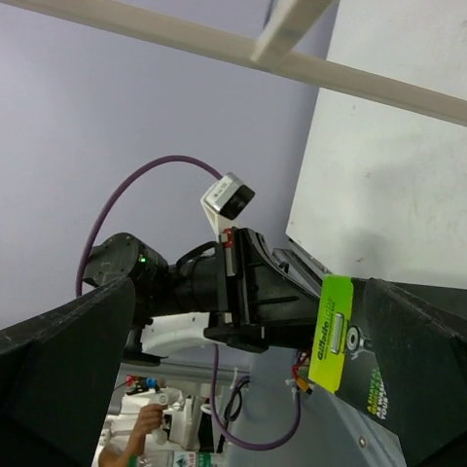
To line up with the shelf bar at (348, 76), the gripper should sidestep right.
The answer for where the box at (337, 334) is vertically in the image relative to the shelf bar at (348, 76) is down.
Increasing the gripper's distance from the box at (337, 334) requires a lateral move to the left.
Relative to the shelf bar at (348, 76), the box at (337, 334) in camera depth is farther.
